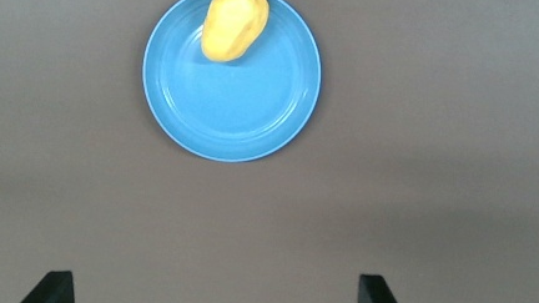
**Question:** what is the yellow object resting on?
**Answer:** the yellow object is on the blue plate.

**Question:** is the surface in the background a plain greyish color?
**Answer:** yes, it's a plain greyish surface.

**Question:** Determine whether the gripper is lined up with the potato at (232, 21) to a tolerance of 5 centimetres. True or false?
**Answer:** false

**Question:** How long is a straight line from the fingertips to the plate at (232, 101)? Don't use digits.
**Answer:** forty centimetres

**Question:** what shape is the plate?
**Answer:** the plate is round.

